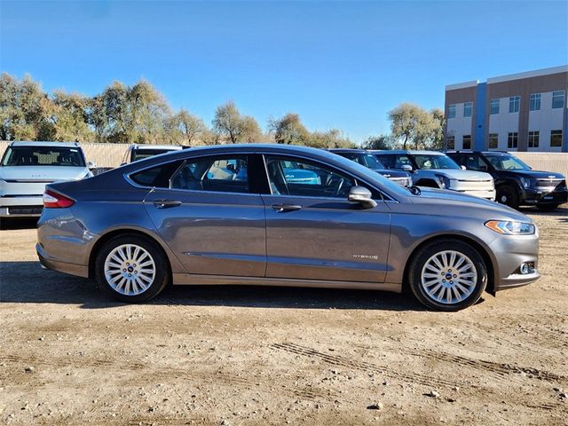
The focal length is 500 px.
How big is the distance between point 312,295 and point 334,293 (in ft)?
0.82

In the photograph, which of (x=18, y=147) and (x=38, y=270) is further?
(x=18, y=147)

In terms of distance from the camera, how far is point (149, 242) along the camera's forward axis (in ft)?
17.0

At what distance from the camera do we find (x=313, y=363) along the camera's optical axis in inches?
150

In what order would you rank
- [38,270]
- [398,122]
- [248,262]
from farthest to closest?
[398,122]
[38,270]
[248,262]

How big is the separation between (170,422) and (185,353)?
1025mm

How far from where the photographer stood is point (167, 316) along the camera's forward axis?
4883mm

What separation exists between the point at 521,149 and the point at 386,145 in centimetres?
1653

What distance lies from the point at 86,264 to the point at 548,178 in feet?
44.4

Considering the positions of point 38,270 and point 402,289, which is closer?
point 402,289

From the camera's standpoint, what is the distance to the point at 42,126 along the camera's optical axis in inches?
1614

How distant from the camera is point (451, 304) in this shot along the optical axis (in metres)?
4.98

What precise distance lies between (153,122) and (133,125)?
6.21ft

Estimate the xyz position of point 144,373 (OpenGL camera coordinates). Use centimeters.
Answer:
(-102, -117, -365)

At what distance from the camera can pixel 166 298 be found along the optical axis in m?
5.45

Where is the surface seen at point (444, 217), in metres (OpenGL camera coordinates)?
(1.57, -0.05, -4.88)

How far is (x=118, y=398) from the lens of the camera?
3.29m

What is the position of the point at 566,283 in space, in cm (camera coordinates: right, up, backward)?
(353, -88, -623)

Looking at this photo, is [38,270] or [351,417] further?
[38,270]

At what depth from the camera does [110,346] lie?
414cm

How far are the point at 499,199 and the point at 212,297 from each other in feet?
40.7

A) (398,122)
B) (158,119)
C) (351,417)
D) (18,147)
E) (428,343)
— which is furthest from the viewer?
(398,122)

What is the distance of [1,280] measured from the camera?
20.3ft
